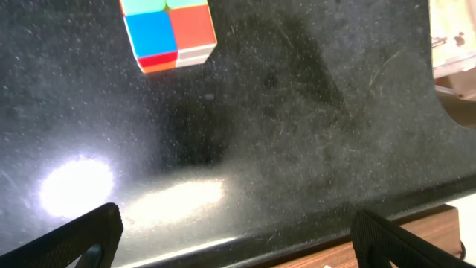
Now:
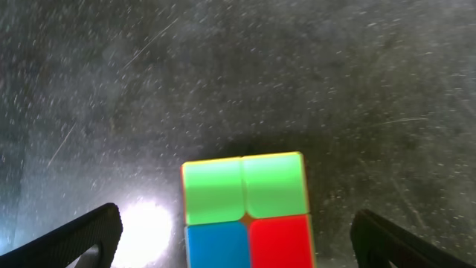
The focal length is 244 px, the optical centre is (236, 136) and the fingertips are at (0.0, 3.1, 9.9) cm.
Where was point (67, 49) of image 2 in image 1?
out of view
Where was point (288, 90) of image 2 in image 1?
out of view
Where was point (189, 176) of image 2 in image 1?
out of view
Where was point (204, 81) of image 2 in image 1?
out of view
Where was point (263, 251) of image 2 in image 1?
[181, 30]
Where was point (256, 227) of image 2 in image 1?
[174, 14]
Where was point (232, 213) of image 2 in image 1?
[156, 5]
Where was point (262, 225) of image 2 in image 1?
[177, 12]
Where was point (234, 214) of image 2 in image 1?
[159, 6]
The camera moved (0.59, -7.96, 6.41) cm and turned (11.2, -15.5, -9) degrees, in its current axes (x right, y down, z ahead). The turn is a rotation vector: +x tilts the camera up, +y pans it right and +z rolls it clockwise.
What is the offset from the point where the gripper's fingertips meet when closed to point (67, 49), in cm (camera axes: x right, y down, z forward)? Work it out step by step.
Match in image 1: out of view, so can't triangulate
Depth ≈ 15.9 cm
Right of the camera ≈ -11.2 cm
Down from the camera ≈ -5.7 cm
From the fingertips = (right, down, depth) - fingertips = (-11.2, -5.7, 15.9) - (0.0, 3.1, 9.9) = (-11.2, -8.8, 6.0) cm
If I closed now, would that point be between the fingertips? no
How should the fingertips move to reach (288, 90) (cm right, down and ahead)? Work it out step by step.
Match in image 1: out of view, so can't triangulate
Depth ≈ 15.4 cm
Right of the camera = (x - centre x) × depth / focal length = (288 - 236) × 15.4 / 244 = 3.3 cm
Down from the camera = (y - centre y) × depth / focal length = (90 - 136) × 15.4 / 244 = -2.9 cm
From the fingertips = (right, down, depth) - fingertips = (3.3, -2.9, 15.4) - (0.0, 3.1, 9.9) = (3.3, -6.0, 5.5) cm
If I closed now, would that point be between the fingertips? no
